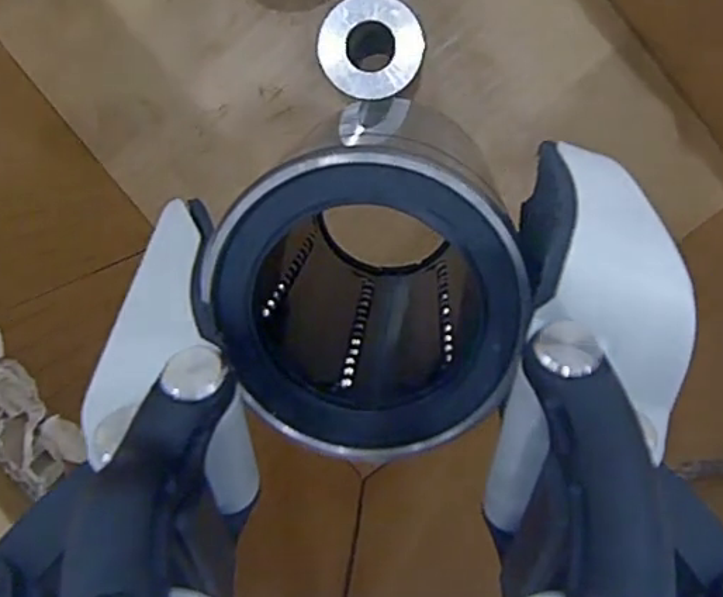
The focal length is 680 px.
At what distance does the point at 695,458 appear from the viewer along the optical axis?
0.171 meters

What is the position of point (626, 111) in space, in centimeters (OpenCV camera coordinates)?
(10.9, -7.7, 27.1)

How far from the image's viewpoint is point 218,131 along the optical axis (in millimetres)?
290

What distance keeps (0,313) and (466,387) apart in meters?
0.146

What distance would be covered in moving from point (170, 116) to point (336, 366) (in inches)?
8.56

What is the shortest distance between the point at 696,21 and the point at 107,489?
0.741ft

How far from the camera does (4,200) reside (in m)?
0.222

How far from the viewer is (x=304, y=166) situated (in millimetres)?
94

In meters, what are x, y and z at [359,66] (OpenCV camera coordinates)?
(-0.003, -0.085, 0.241)

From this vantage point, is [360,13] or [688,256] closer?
[360,13]

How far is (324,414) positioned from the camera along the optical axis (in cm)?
10.2

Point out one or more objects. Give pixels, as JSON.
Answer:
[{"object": "bearing", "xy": [372, 311]}]

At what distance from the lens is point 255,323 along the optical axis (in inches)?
4.06

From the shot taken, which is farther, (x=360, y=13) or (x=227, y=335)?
(x=360, y=13)

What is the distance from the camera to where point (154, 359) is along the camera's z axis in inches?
3.76

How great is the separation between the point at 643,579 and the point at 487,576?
141mm

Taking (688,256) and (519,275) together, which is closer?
(519,275)

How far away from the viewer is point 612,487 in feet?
0.242
